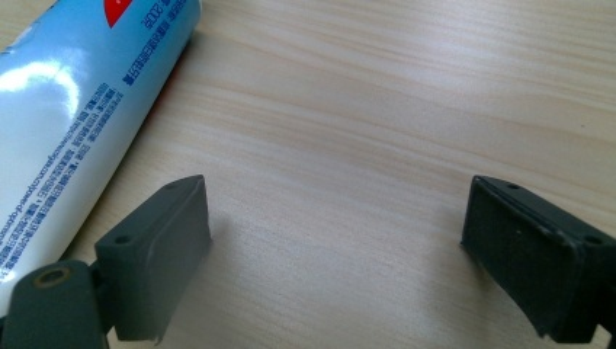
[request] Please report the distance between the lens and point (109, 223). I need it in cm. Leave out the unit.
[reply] 10.7
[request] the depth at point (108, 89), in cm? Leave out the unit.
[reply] 10.1
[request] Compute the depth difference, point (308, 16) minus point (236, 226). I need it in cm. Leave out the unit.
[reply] 5.0
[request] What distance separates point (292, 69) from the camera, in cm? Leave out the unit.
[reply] 13.8
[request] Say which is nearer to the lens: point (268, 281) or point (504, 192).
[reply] point (504, 192)
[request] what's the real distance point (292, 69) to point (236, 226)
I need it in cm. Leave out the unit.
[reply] 7.3
